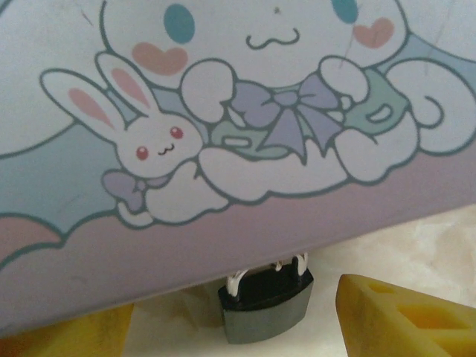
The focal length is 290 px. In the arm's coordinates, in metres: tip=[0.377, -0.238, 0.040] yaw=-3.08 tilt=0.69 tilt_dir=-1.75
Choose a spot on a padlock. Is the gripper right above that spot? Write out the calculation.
Padlock: pixel (265, 303)
Going straight down, the gripper lands at: (235, 287)
Error right in the image ≈ 0.010 m
Error up in the image ≈ -0.005 m
Image right, in the arm's axes = (cos(yaw), sin(yaw)) = (cos(-3.08), sin(-3.08)) = (-0.998, -0.062)
Image up, in the arm's axes = (-sin(yaw), cos(yaw)) = (0.062, -0.998)
Move = error right · image right + error up · image up = 0.010 · (-0.998, -0.062) + (-0.005) · (0.062, -0.998) = (-0.010, 0.004) m
Target = tip + move = (0.377, -0.238) + (-0.010, 0.004) = (0.367, -0.234) m
Length of the move = √((-0.010)² + 0.004²) = 0.011 m
Lined up (within 0.02 m)? 0.011 < 0.02, so yes
